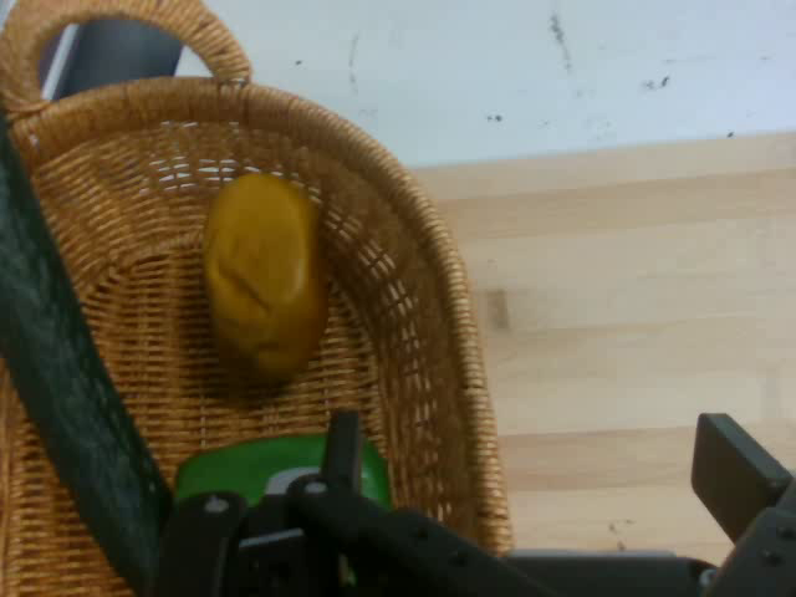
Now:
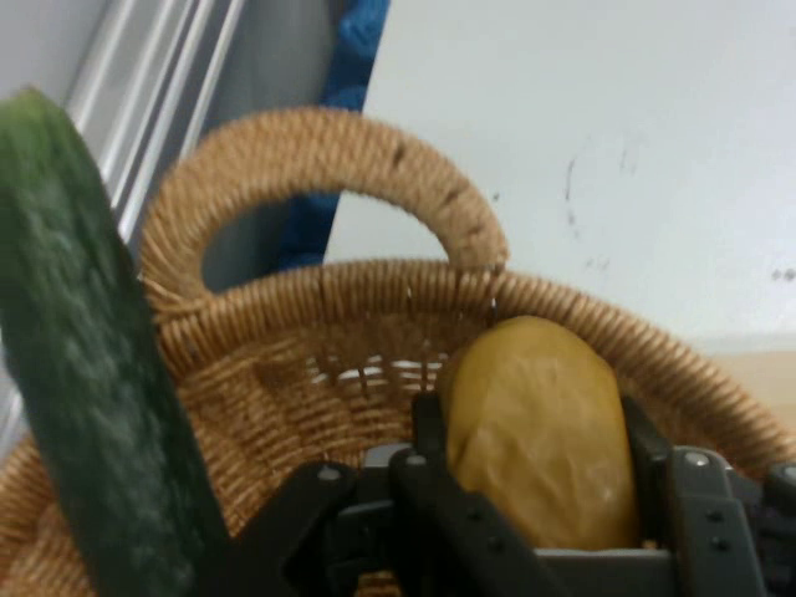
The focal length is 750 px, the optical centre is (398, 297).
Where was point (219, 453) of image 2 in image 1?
[70, 235]
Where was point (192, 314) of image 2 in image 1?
[34, 114]
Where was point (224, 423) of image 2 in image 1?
[71, 211]
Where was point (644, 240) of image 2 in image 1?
[402, 94]
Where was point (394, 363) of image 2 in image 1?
[199, 169]
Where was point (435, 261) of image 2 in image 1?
[203, 76]
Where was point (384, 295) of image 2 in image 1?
[172, 103]
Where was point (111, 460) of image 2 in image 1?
out of view
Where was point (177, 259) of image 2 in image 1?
[18, 70]
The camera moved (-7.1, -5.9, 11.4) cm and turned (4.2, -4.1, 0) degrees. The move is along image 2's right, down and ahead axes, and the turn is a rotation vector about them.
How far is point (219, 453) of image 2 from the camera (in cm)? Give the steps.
In image 1: (70, 235)
Lens distortion: small
With the camera's turn undone = (70, 235) rotated by (-4.2, 4.1, 0) degrees = (133, 291)
Parallax in y = 291 - 453 = -162 px
Pixels from centre = 291 - 297 = -6 px
Depth = (focal length * move down - pixels from centre * move ahead) / parallax = (750 * (-5.9) - (-6) * 11.4) / (-162) = (-4425 - (-68.4)) / (-162) = -4356.6 / (-162) = 26.9 cm
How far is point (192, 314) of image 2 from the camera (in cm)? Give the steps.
In image 1: (34, 114)
Lens distortion: small
With the camera's turn undone = (34, 114) rotated by (-4.2, 4.1, 0) degrees = (103, 176)
Parallax in y = 176 - 314 = -138 px
Pixels from centre = 176 - 297 = -121 px
Depth = (focal length * move down - pixels from centre * move ahead) / parallax = (750 * (-5.9) - (-121) * 11.4) / (-138) = (-4425 - (-1379.4)) / (-138) = -3045.6 / (-138) = 22.1 cm
